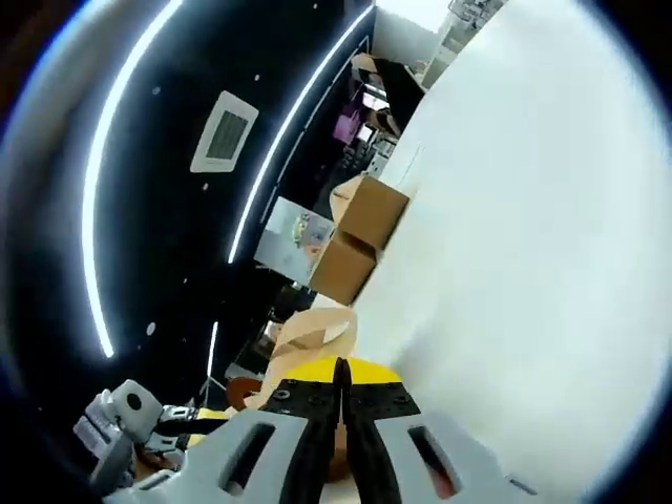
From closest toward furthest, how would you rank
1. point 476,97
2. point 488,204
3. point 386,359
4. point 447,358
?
1. point 447,358
2. point 488,204
3. point 386,359
4. point 476,97

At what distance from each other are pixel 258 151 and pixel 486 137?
3.68 m

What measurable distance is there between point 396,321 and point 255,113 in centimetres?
306.4

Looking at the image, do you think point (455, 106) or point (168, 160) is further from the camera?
point (168, 160)

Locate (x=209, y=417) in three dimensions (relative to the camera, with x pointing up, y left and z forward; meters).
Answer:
(-0.184, 0.147, 0.165)

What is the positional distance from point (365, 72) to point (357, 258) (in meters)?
1.62

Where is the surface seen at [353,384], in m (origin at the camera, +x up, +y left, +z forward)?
(-0.055, -0.005, 0.081)

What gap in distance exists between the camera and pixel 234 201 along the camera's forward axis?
130.40 inches

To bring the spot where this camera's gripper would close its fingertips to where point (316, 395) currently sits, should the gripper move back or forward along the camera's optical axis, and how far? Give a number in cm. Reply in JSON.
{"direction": "back", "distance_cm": 5.5}

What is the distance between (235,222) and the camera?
3682mm

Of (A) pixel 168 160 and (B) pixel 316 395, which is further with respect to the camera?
(A) pixel 168 160

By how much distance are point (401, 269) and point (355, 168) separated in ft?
16.88

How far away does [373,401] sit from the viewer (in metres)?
0.07

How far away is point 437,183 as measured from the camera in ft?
0.82

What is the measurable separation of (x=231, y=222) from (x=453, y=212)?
155.56 inches

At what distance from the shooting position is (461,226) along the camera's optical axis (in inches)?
6.15

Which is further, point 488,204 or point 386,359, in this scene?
point 386,359

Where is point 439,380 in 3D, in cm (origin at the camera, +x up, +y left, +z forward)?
(-7.0, -5.5, 9.9)

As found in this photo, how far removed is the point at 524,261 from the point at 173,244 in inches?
122.68

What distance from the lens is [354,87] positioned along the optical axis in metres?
4.89

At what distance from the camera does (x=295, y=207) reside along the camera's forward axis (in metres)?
4.18

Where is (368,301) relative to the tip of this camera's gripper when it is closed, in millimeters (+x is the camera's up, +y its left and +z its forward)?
(-11, -27, 171)

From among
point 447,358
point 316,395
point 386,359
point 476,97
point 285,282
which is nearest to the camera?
point 316,395

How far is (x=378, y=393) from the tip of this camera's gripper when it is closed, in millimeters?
54

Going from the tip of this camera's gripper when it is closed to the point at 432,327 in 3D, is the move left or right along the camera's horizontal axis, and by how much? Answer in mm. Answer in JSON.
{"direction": "right", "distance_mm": 51}

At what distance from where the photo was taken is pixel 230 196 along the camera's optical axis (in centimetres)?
310.7

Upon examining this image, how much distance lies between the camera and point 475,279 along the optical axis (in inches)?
4.52
